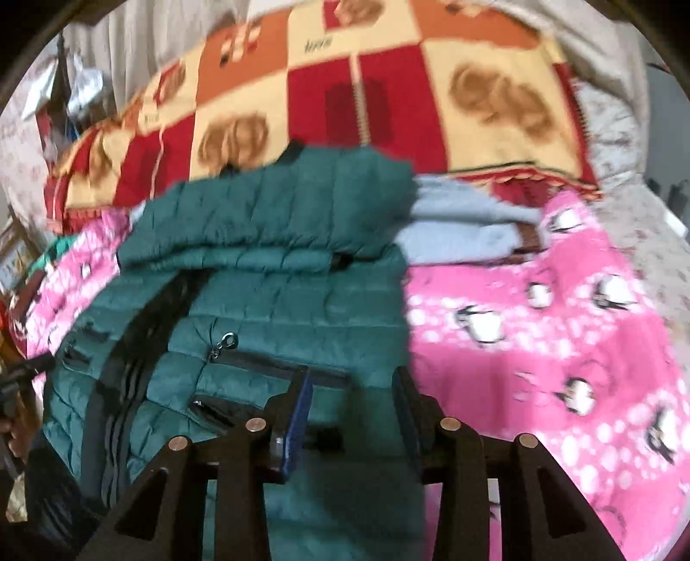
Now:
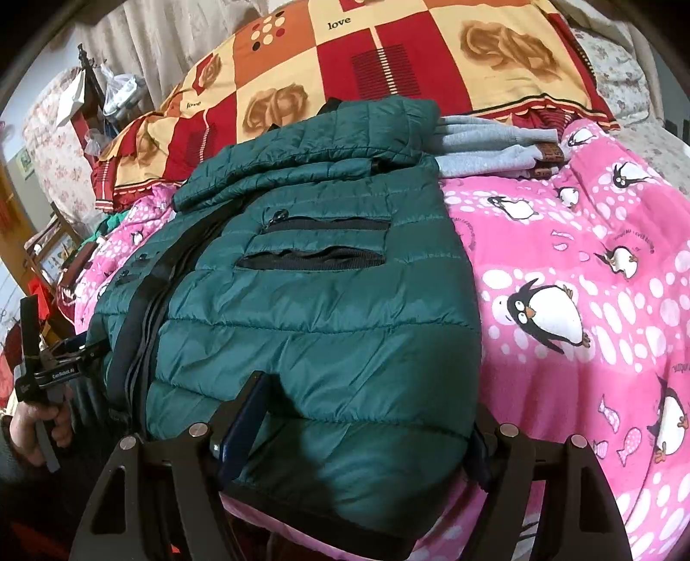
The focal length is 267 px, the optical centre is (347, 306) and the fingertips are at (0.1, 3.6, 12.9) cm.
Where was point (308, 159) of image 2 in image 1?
[261, 243]
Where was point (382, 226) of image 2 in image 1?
[340, 383]
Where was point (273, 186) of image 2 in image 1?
[221, 268]
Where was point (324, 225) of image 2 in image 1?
[278, 374]
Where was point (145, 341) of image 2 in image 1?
[113, 468]
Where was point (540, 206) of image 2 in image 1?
[509, 322]
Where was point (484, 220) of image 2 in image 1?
[448, 354]
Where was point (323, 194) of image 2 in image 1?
[276, 312]
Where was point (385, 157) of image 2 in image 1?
[348, 251]
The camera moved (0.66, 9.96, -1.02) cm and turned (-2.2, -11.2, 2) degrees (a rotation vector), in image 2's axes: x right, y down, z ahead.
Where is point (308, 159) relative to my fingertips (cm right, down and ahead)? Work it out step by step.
In image 1: (261, 243)
Lens distortion: too large to triangulate
Depth by eye ≈ 27.7 cm
Right of the camera ≈ -4.5 cm
Down from the camera ≈ -17.2 cm
Offset = (right, down, depth) - fingertips = (-4.5, -17.2, 27.7) - (0.1, 3.6, 12.9) = (-4.6, -20.8, 14.8) cm
Between the fingers? no
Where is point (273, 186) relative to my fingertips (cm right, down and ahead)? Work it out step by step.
In image 1: (221, 268)
Lens distortion: too large to triangulate
Depth by eye ≈ 29.4 cm
Right of the camera ≈ -9.0 cm
Down from the camera ≈ -14.6 cm
Offset = (right, down, depth) - fingertips = (-9.0, -14.6, 29.4) - (0.1, 3.6, 12.9) = (-9.1, -18.2, 16.5) cm
Between the fingers? no
